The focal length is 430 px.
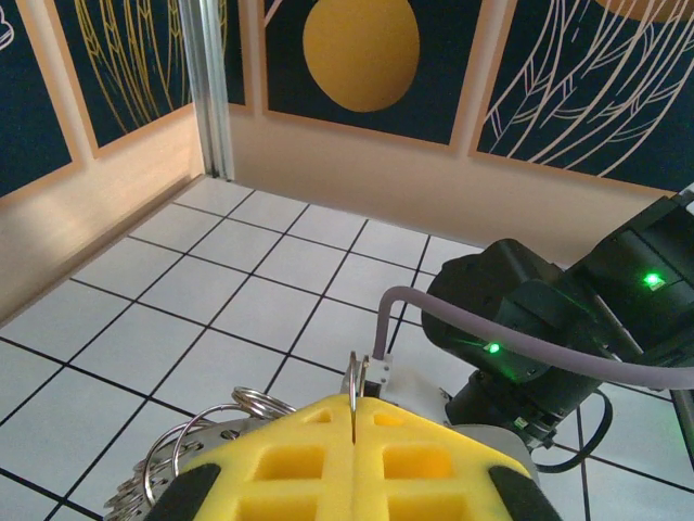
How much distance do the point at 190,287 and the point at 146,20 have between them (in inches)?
14.67

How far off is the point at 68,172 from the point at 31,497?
36.7 centimetres

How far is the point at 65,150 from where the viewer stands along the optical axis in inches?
20.26

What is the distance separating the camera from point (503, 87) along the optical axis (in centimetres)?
58.7

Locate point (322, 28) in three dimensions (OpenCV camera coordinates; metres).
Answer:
(-0.033, -0.341, 0.621)

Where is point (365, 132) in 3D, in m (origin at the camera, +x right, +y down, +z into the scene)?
(0.034, -0.209, 0.691)

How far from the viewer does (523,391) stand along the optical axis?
24.7cm

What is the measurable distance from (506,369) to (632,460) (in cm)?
28.1

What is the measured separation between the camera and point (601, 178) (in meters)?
0.612

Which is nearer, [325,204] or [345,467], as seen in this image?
[345,467]

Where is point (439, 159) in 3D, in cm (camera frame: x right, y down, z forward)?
(14.9, -16.4, 67.6)

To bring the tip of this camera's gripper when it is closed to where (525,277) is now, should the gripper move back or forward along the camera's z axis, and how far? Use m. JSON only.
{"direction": "forward", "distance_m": 0.113}

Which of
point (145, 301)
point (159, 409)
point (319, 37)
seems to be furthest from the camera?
point (319, 37)

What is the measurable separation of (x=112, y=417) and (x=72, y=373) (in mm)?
73

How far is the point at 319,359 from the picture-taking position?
46.1 centimetres

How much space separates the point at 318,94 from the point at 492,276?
0.547 m

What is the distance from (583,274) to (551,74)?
0.440 meters

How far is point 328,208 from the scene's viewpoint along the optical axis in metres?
0.696

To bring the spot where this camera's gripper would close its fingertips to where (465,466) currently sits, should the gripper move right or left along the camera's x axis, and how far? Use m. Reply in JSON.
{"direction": "right", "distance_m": 0.017}

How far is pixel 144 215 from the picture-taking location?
65.1cm

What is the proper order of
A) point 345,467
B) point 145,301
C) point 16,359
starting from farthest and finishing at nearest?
point 145,301 > point 16,359 > point 345,467

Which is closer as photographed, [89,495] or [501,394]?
[501,394]

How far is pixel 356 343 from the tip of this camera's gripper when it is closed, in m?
0.393

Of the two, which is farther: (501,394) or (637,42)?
(637,42)

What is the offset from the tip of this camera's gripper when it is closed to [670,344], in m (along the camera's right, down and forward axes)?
(0.152, 0.004, 0.106)

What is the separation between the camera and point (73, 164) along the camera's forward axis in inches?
20.84

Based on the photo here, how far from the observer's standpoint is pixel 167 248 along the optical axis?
58.7 cm
